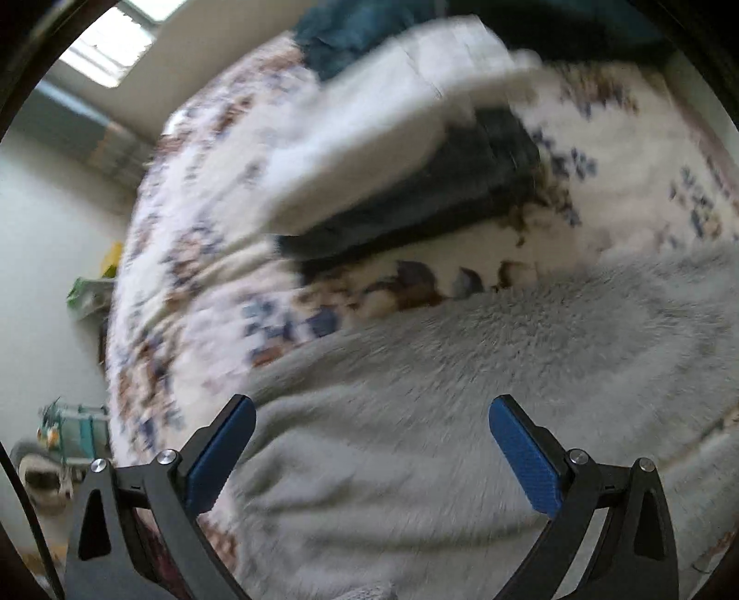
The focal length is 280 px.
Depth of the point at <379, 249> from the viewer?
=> The camera is separated from the point at <379, 249> by 371 mm.
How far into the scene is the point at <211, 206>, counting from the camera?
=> The distance from the camera to the point at <211, 206> is 562 mm.
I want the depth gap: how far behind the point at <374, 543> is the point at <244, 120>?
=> The front-to-back separation from the point at <374, 543> back to the point at <244, 120> is 344 mm.
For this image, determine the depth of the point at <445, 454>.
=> The image puts the point at <445, 454> at a depth of 277 mm.
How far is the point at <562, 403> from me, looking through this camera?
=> From the viewpoint of this photo, the point at <562, 403> is 243 mm away.
